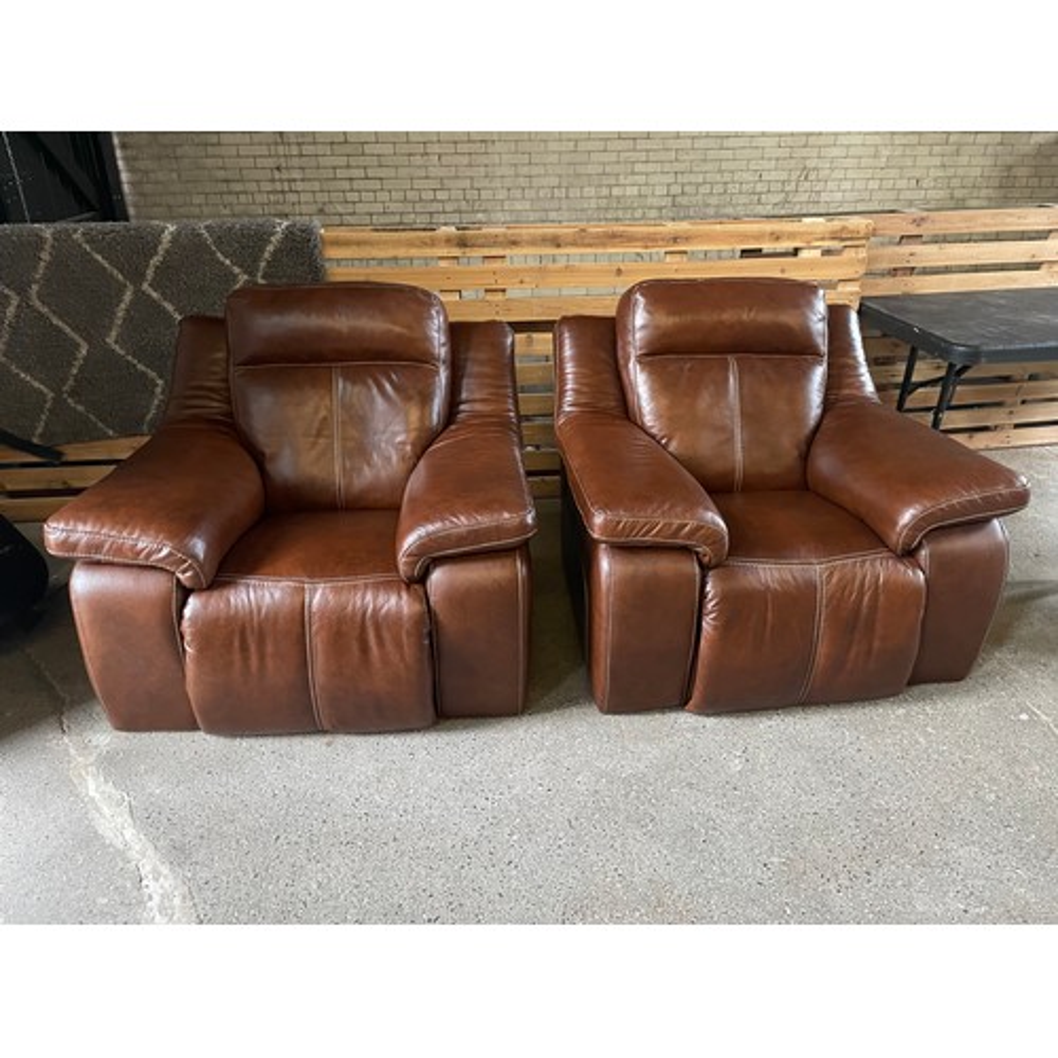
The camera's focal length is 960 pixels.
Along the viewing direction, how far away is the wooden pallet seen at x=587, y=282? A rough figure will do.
That's 11 ft.
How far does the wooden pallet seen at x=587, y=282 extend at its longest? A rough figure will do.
6 ft end to end.
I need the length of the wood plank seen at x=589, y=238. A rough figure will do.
close to 6 ft
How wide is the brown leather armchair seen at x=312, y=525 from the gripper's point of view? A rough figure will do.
My estimate is 4 ft.
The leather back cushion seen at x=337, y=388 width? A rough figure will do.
It's about 2 ft across.
